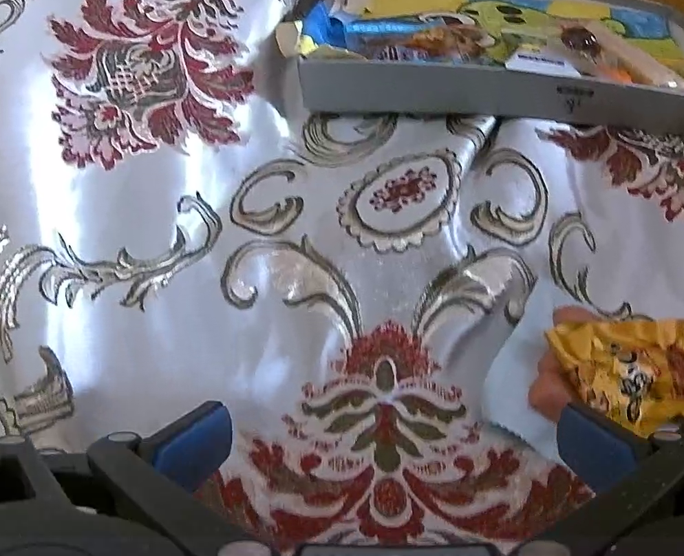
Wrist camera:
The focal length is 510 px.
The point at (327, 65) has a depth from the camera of 11.3 inches.
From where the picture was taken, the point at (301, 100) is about 13.1 inches away.
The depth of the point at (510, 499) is 6.5 inches.
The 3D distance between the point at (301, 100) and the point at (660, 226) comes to 9.6 inches.
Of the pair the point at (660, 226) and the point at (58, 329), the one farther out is the point at (660, 226).
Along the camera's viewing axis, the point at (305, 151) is 12.3 inches out.
